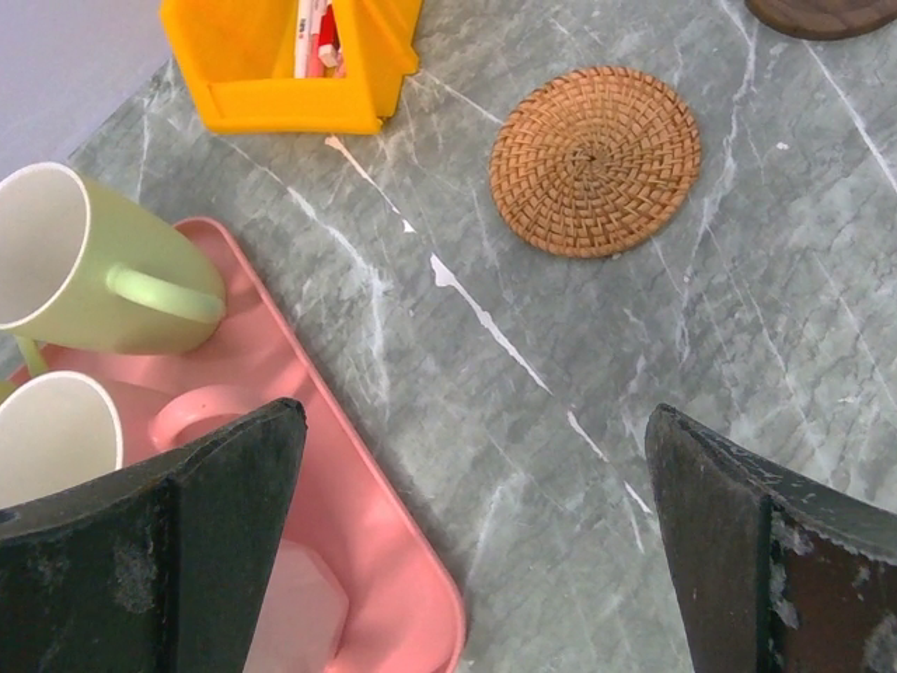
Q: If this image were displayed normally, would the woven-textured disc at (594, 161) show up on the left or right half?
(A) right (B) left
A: A
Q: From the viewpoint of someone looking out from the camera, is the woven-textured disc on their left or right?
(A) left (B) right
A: B
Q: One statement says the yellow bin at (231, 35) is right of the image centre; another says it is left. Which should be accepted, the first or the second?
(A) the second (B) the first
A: A
